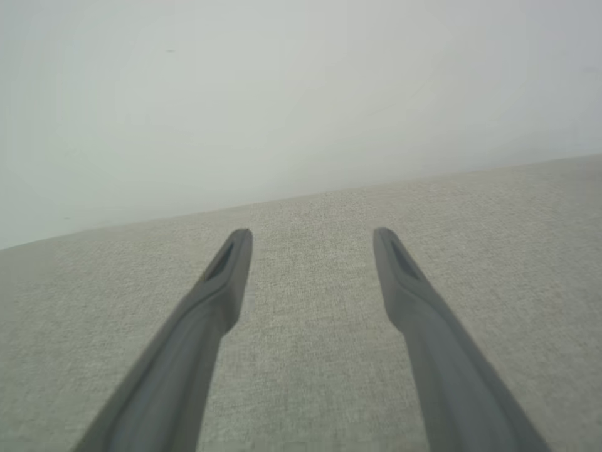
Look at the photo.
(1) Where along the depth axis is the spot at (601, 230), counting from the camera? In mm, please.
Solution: 207 millimeters.
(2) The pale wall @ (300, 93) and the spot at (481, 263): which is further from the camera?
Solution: The pale wall @ (300, 93).
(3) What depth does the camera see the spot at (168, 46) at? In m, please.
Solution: 0.430 meters.
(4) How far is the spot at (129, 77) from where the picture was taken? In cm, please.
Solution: 45.2 centimeters.
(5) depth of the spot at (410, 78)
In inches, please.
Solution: 17.8 inches.
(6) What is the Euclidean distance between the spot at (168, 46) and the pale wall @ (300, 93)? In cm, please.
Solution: 19.5 centimeters.
